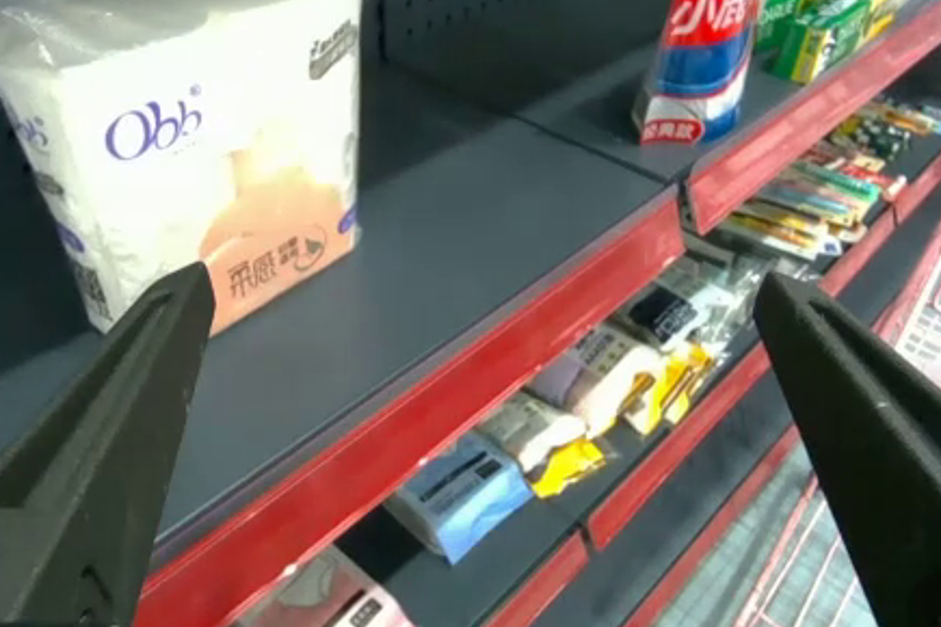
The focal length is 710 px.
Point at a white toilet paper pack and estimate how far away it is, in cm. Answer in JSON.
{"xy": [174, 65], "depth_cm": 28.1}
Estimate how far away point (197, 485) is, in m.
0.314
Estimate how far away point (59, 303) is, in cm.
40.0
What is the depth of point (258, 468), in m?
0.320
